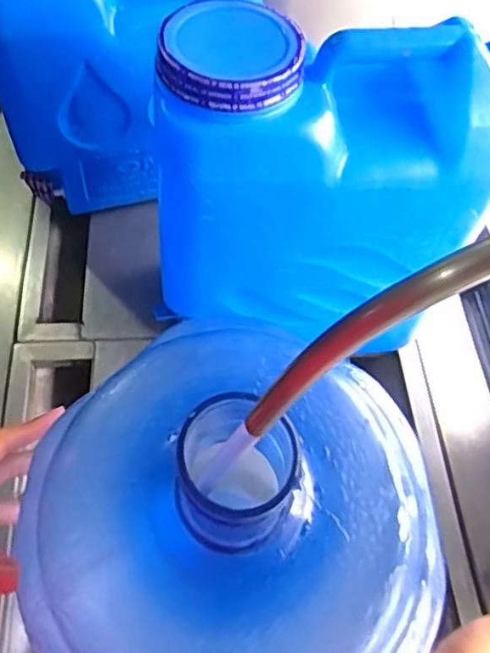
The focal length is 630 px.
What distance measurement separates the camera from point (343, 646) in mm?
343

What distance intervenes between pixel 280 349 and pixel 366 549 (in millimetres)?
123

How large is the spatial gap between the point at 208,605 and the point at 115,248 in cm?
63.6

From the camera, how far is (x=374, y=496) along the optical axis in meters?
0.373

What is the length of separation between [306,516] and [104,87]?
553mm

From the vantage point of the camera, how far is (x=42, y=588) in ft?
1.182

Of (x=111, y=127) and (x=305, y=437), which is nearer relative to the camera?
(x=305, y=437)

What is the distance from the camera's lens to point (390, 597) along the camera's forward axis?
0.358m

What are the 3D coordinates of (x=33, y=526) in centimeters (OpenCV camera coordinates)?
(-12.3, 11.3, 37.5)

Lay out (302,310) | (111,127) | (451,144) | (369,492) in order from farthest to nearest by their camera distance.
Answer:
(111,127)
(302,310)
(451,144)
(369,492)

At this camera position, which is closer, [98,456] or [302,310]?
[98,456]

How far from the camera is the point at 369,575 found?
0.354 metres

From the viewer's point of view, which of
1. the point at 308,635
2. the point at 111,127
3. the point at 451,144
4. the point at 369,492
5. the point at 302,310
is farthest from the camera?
the point at 111,127

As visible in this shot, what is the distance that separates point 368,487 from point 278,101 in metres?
0.290

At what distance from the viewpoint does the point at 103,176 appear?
0.819 metres

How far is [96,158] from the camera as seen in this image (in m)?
0.786

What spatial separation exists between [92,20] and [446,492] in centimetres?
68.7

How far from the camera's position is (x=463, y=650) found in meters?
0.516

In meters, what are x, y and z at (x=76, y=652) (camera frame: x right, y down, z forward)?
(-0.089, 0.166, 0.348)

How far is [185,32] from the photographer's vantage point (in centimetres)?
48.3

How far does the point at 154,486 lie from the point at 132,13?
1.721ft

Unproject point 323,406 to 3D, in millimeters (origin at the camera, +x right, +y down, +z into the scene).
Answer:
(46, 46, 395)
